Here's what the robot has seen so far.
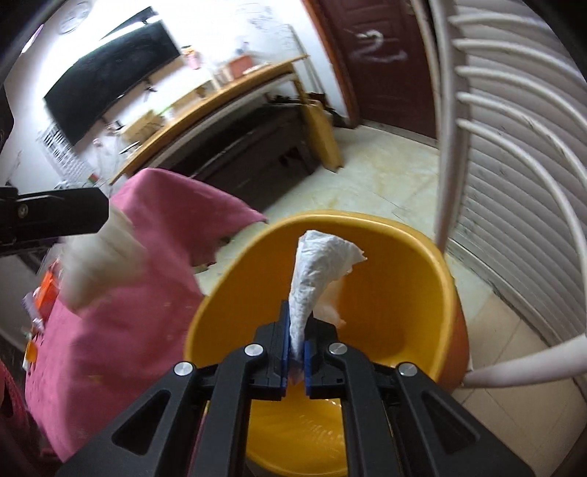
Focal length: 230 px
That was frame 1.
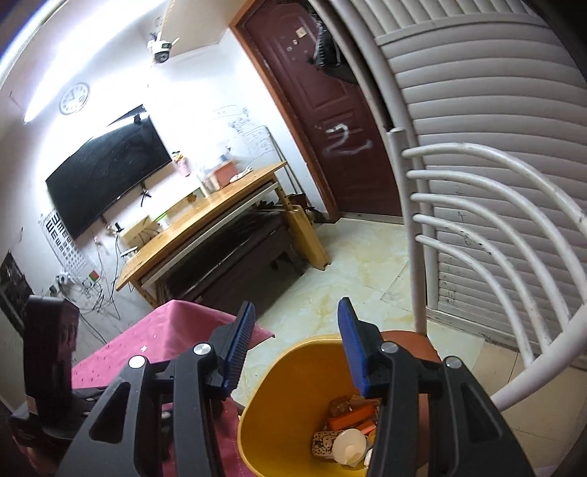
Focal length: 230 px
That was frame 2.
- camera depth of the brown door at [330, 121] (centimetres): 140.1
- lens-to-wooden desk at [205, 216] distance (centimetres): 103.3
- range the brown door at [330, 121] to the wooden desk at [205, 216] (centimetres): 108.8
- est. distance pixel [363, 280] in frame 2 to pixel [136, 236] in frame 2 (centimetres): 159.9
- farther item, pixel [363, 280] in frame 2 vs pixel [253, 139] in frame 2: pixel [253, 139] in frame 2
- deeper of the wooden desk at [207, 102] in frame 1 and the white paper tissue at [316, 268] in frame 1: wooden desk
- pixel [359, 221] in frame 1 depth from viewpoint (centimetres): 20.4
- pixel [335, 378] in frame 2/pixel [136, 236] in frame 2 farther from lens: pixel [136, 236] in frame 2
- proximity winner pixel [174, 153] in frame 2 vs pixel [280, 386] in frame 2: pixel [280, 386] in frame 2
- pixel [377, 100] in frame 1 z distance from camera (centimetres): 130.3
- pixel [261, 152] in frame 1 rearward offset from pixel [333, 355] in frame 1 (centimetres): 102.8
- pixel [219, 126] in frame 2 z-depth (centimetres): 158.5
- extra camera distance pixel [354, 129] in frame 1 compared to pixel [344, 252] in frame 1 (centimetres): 153.2
